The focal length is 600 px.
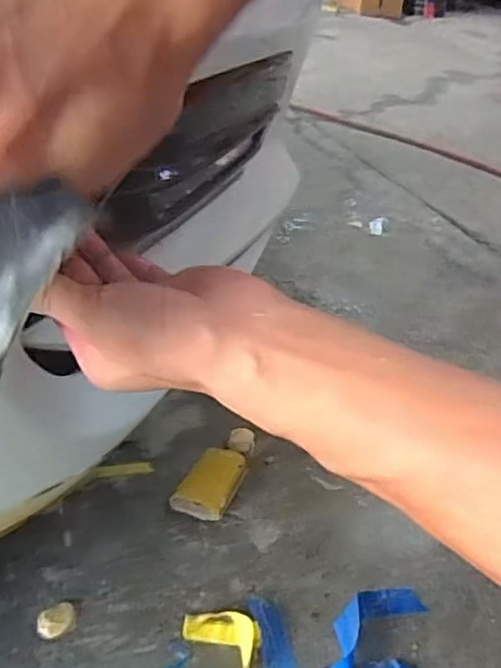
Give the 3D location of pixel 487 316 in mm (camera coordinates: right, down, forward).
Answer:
(388, -28, 940)

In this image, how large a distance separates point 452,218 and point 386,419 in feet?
3.660

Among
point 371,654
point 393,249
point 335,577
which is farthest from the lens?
point 393,249

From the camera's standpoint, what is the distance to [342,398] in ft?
0.747

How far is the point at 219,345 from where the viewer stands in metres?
0.245

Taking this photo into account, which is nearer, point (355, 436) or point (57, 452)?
point (355, 436)

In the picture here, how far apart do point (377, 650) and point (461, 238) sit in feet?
2.850

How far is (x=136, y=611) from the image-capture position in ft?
1.787

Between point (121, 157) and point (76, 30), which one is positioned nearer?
point (76, 30)

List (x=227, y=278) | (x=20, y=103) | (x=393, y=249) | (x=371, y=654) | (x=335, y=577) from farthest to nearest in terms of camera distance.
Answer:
(x=393, y=249), (x=335, y=577), (x=371, y=654), (x=227, y=278), (x=20, y=103)

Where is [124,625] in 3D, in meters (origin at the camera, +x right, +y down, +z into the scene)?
(-0.109, 0.258, 0.534)

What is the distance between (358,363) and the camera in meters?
0.233

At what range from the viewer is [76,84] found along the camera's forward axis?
219mm

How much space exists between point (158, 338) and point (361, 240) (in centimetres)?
93.3

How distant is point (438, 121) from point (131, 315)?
189.6 cm

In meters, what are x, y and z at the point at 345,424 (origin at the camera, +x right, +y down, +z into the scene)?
(0.037, 0.035, 0.225)

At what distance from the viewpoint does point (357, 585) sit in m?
0.559

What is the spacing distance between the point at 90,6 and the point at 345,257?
0.903 metres

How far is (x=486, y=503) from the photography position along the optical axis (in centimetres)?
19.7

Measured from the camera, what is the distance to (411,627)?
1.728ft

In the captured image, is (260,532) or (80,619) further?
(260,532)

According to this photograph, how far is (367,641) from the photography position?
0.515 meters

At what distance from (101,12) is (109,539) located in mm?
507
